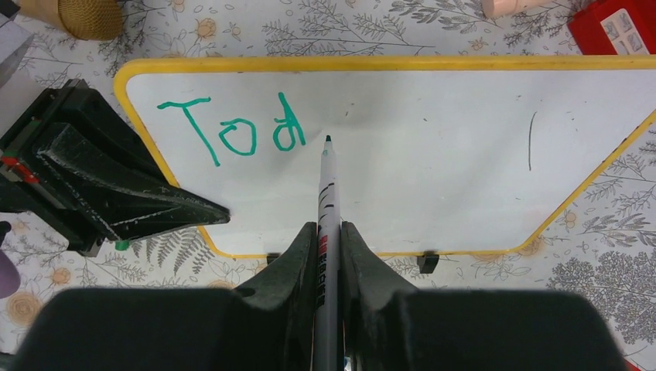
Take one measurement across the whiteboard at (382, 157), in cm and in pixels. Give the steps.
True size ≈ 29.8 cm
Opposite edges: (155, 157), (611, 157)
Apparent size = 611 - 155 = 456 px
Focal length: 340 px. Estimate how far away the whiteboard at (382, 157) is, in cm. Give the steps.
Distance = focal length · true size / apparent size = 340 · 29.8 / 456 = 22.2 cm
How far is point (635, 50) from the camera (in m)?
0.326
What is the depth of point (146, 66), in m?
0.162
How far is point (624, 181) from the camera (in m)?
0.342
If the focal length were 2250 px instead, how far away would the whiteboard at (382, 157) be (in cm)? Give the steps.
Distance = focal length · true size / apparent size = 2250 · 29.8 / 456 = 147.0 cm
